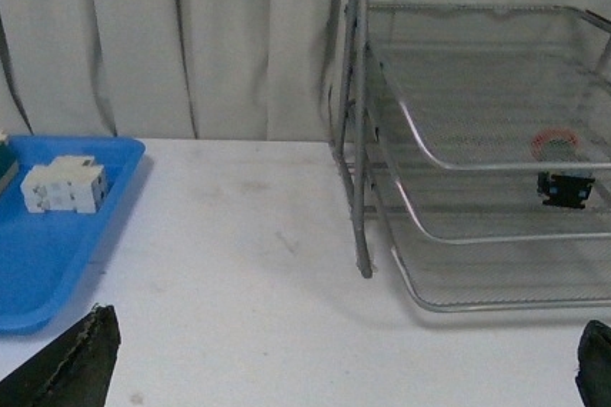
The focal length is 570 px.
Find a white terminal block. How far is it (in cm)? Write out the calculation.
Pixel: (69, 183)
Endpoints: (22, 184), (106, 184)
Apparent size = 106 − 22 = 84 px
Actual size ≈ 8.2 cm
Depth = focal length × actual size / apparent size = 570 × 8.2 / 84 = 55.6 cm
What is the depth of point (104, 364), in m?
0.095
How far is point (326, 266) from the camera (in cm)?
53.1
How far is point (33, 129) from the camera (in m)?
0.717
